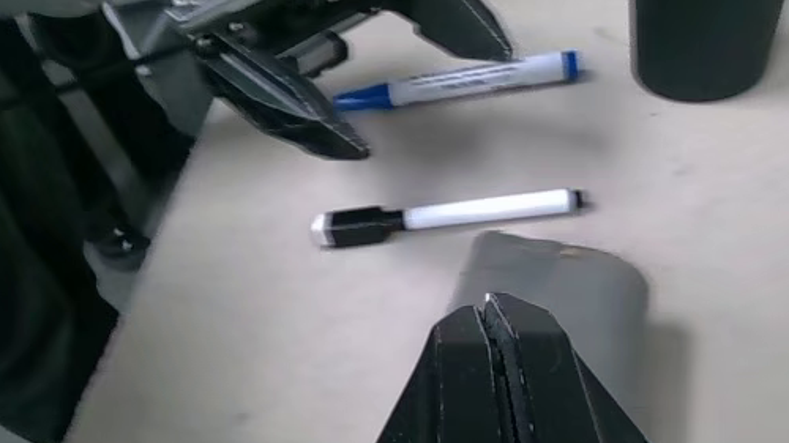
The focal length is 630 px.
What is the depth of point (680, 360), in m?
0.187
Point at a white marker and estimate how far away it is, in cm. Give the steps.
Pixel: (351, 227)
Opposite edges: (313, 232), (584, 198)
Size in the image = √((584 − 313)² + (232 − 198)²) = 273 px
True size ≈ 10.8 cm
Distance from the camera = focal length × true size ÷ size in the image = 630 × 10.8 ÷ 273 = 24.9 cm
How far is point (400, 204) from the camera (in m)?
0.267
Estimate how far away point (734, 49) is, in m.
0.267
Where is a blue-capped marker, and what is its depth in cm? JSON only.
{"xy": [551, 67], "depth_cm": 30.0}
